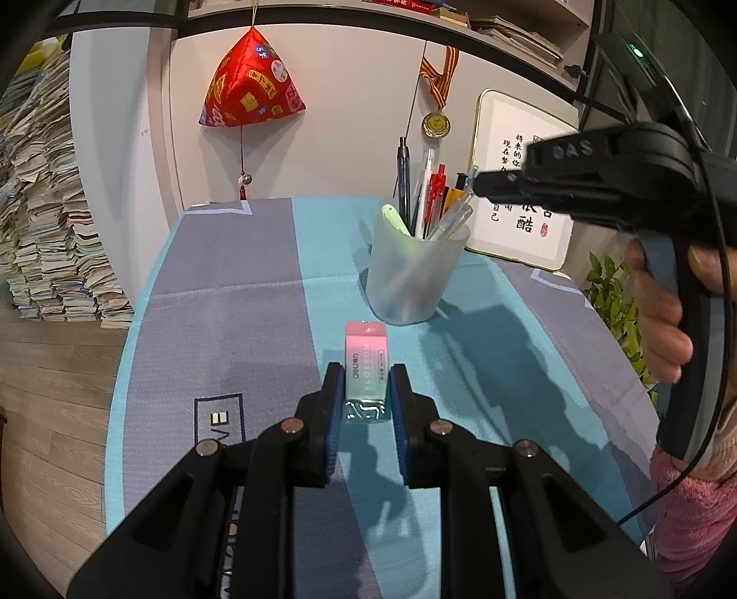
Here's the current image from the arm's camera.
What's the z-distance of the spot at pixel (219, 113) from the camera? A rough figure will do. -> 344 millimetres
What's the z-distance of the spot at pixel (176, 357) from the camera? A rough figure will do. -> 190 millimetres
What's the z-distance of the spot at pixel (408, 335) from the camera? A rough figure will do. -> 251 millimetres
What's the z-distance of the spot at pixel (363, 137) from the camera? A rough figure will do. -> 535 millimetres
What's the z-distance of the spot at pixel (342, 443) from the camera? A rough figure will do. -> 175 millimetres
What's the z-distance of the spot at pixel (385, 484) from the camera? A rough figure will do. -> 158 millimetres
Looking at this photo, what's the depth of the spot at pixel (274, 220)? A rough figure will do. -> 347 millimetres
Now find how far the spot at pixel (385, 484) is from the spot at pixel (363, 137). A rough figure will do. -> 605 millimetres
